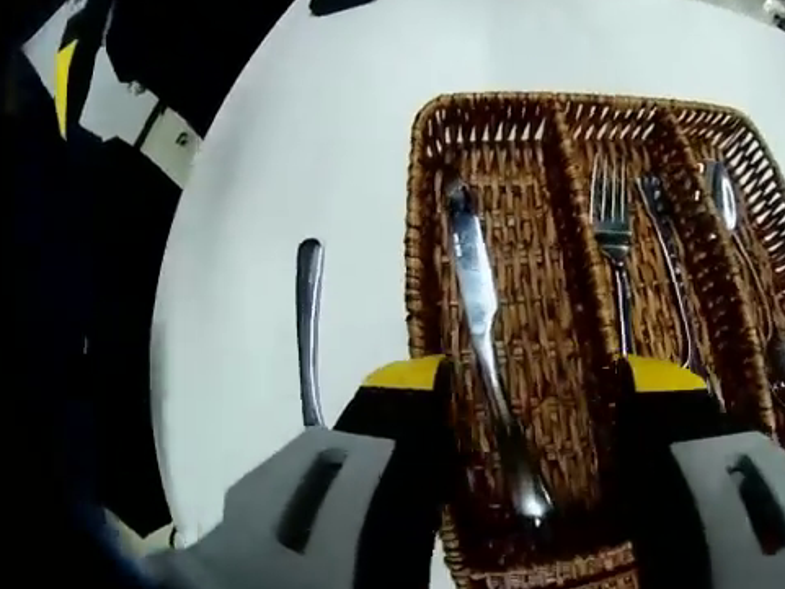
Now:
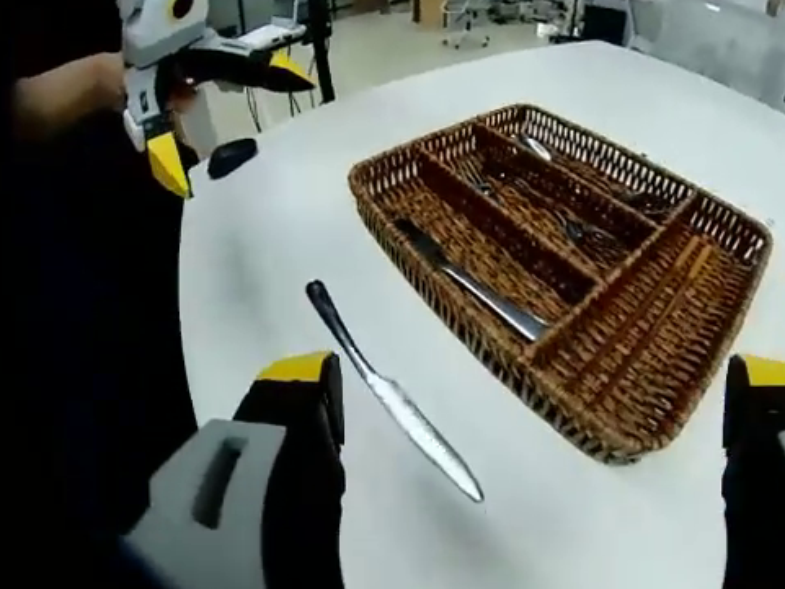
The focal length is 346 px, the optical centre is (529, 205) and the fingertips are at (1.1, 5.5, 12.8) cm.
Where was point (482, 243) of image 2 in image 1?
[558, 330]
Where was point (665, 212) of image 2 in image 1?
out of view
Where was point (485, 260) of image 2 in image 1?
[544, 364]
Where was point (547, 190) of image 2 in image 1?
[701, 285]
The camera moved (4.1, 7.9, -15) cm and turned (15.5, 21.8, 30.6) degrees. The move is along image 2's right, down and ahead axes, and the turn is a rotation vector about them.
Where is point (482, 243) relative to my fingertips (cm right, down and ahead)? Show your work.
Match in image 1: (558, 330)
Lens distortion: small
Corrected for the turn = (558, 330) rotated by (-15.5, -21.8, -30.6) degrees = (522, 445)
Disparity in y = 445 - 243 = 202 px
Pixels from centre = 445 - 205 = 240 px
Depth = (focal length · move down - pixels from centre · move ahead) / disparity = (346 · 7.9 - 240 · (-15)) / 202 = (2733.4 - (-3600)) / 202 = 6333.4 / 202 = 31.4 cm
Right of the camera = (x - centre x) · depth / focal length = (482 - 529) · 31.4 / 346 = -4.3 cm
Down from the camera = (y - centre y) · depth / focal length = (243 - 205) · 31.4 / 346 = 3.4 cm
Offset = (right, down, depth) - fingertips = (-4.3, 3.4, 31.4) - (1.1, 5.5, 12.8) = (-5.4, -2.1, 18.6) cm
Would the fingertips close on that exact spot? no
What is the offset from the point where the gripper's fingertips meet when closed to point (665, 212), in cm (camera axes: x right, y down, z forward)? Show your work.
Match in image 1: out of view, so can't triangulate
Depth by eye ≈ 34.2 cm
Right of the camera ≈ 14.1 cm
Down from the camera ≈ 0.7 cm
Offset = (right, down, depth) - fingertips = (14.1, 0.7, 34.2) - (1.1, 5.5, 12.8) = (13.0, -4.8, 21.4) cm
Would the fingertips close on that exact spot? no
